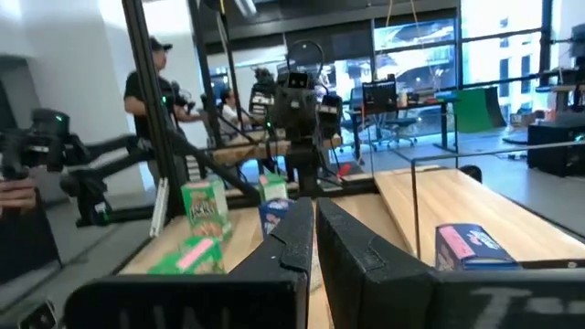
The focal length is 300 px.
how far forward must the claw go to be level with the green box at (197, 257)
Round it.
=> 16 cm ahead.
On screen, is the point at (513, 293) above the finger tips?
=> No.
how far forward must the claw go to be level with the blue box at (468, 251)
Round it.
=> 10 cm ahead.
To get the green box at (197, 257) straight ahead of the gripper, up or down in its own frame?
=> Move the gripper down.
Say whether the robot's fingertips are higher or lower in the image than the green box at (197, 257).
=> In the image, the robot's fingertips appear higher than the green box at (197, 257).
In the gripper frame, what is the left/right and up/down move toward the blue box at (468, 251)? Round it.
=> It's 13 cm right and 9 cm down in the gripper's frame.
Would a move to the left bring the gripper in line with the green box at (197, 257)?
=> yes
